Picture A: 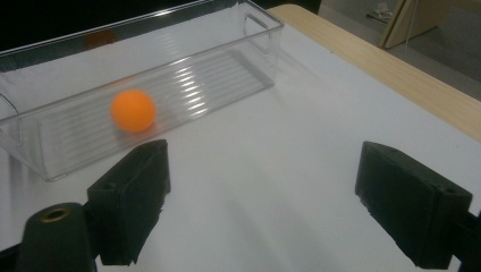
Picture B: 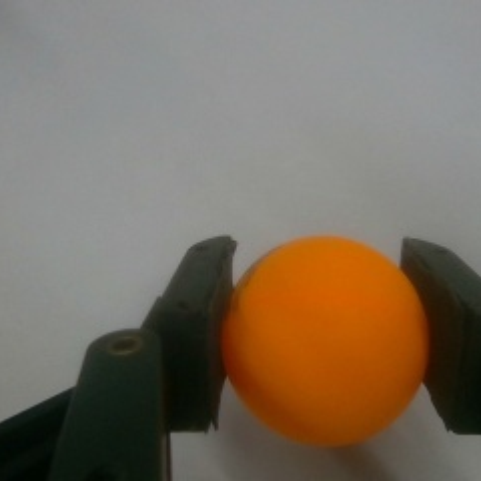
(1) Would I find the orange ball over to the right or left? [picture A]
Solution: Left.
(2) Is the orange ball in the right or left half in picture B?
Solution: Right.
